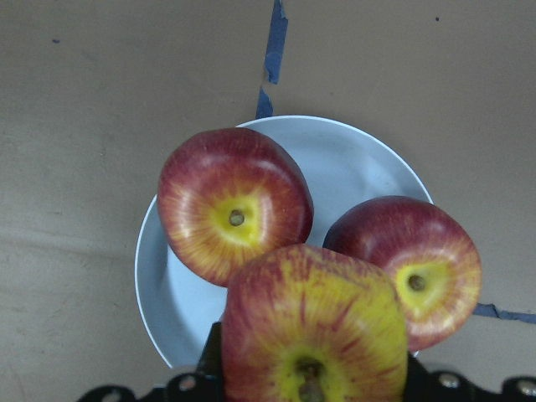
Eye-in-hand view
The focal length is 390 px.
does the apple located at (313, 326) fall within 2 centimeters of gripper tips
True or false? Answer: false
